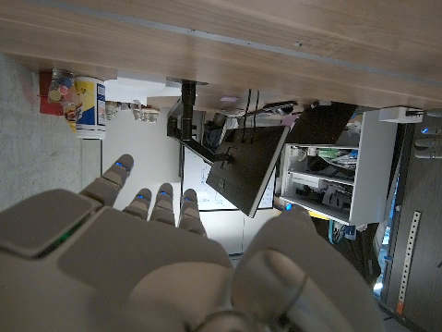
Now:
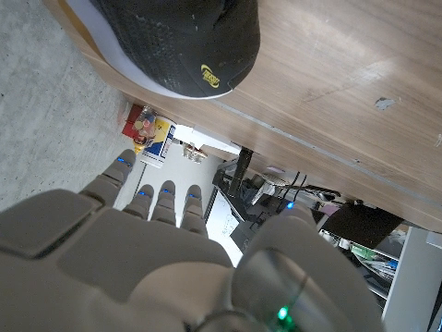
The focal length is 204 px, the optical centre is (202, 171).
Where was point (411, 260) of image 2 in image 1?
[368, 143]
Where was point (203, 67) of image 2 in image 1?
out of view
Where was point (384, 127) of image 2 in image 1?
out of view
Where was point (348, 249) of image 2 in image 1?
[315, 155]
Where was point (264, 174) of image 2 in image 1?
[222, 109]
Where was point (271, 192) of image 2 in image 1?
[235, 126]
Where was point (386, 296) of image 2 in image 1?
[352, 183]
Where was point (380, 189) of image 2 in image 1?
[330, 75]
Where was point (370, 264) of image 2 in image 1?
[336, 161]
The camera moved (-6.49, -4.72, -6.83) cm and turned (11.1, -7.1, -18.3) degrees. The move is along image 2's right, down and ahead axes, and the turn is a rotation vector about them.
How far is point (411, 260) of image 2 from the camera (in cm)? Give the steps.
In image 1: (368, 143)
Lens distortion: small, but non-square pixels can throw off triangulation
Depth ≈ 165.3 cm
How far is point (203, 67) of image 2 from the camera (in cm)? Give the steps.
In image 1: out of view, so can't triangulate
Depth ≈ 14.3 cm
